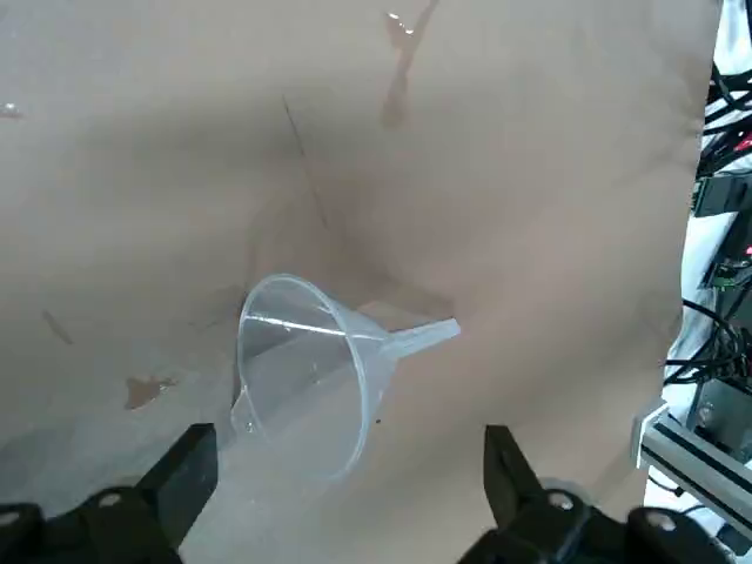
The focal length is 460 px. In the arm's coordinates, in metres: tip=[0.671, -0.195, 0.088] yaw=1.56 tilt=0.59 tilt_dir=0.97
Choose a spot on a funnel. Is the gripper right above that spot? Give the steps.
Funnel: pixel (317, 363)
Where the gripper would land: (274, 321)
Offset right in the picture: about 0.020 m
Offset up in the picture: about -0.033 m
Picture right, in the arm's axes = (cos(yaw), sin(yaw)) = (cos(1.56), sin(1.56)) = (0.011, 1.000)
Picture up, in the arm's axes = (-sin(yaw), cos(yaw)) = (-1.000, 0.011)
Move = offset right * picture right + offset up * picture up = 0.020 * (0.011, 1.000) + (-0.033) * (-1.000, 0.011) = (0.033, 0.020) m
New position = tip + move = (0.671, -0.195) + (0.033, 0.020) = (0.704, -0.175) m
Length of the move = sqrt(0.033^2 + 0.020^2) = 0.039 m
Lined up (within 0.02 m)? 0.039 >= 0.02, so no
